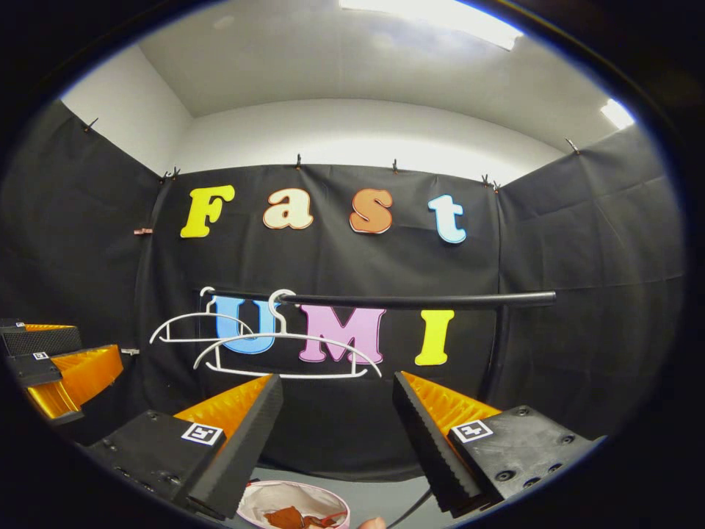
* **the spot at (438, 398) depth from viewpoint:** 4 in
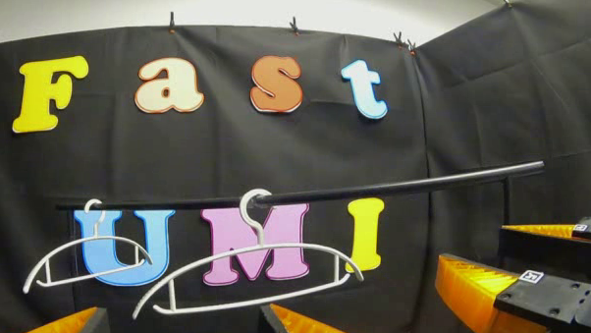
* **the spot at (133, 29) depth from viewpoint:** 40 in
